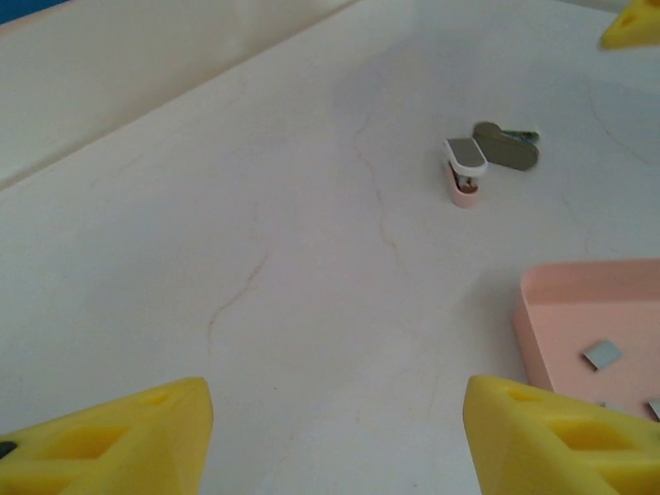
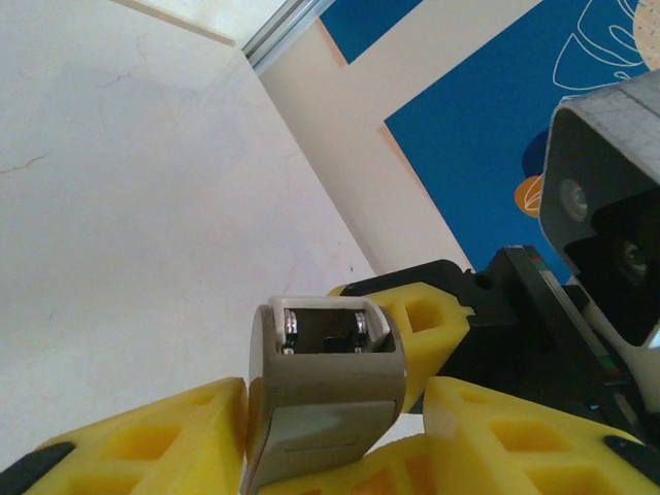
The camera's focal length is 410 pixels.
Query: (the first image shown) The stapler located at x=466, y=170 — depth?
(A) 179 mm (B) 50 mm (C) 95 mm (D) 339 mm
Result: D
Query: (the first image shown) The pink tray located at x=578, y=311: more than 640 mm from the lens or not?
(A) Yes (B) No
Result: B
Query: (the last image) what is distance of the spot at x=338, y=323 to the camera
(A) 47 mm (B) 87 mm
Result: B
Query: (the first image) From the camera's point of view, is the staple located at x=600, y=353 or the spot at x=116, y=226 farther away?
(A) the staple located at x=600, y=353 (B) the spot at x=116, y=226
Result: B
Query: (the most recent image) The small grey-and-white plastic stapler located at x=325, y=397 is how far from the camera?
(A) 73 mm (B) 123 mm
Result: A
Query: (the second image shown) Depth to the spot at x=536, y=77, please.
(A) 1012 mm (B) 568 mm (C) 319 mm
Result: B
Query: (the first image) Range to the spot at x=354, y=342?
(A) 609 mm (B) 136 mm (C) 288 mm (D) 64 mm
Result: C
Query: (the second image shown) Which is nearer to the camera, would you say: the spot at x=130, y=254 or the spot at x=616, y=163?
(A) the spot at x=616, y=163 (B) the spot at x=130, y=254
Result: A
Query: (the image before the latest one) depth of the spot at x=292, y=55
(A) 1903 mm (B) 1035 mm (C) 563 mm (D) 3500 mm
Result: C
